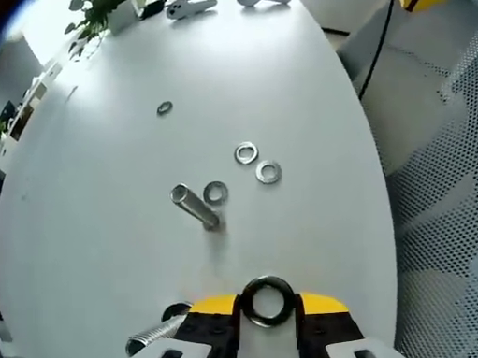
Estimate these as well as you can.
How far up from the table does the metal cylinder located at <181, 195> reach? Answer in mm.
Around 62 millimetres
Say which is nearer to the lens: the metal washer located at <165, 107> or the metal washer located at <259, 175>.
The metal washer located at <259, 175>
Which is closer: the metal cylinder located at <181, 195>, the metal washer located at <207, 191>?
The metal cylinder
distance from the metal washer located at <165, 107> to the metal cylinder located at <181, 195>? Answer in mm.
Around 160 millimetres
